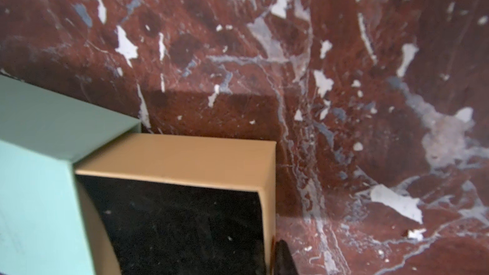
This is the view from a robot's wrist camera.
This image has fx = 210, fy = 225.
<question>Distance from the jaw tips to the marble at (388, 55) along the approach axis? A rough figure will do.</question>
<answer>Around 13 mm forward.</answer>
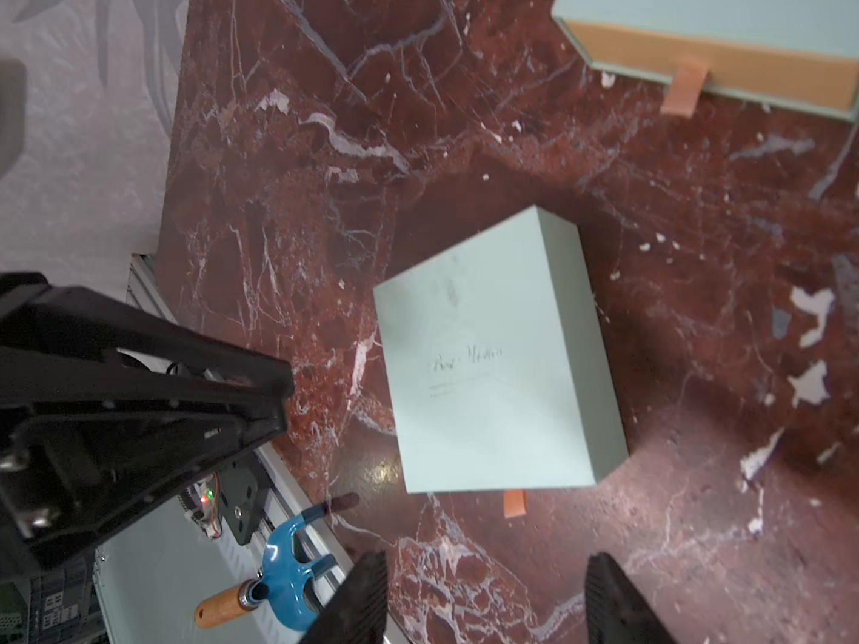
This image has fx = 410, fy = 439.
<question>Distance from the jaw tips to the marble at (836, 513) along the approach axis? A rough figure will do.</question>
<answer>Around 28 mm forward.</answer>
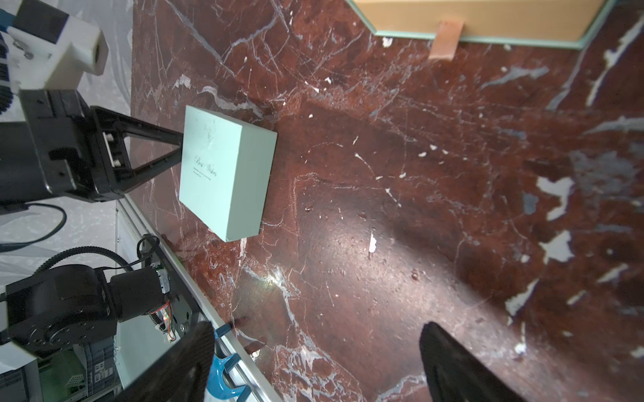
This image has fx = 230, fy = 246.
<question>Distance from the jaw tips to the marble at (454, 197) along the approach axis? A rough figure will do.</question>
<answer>Around 44 mm forward.</answer>
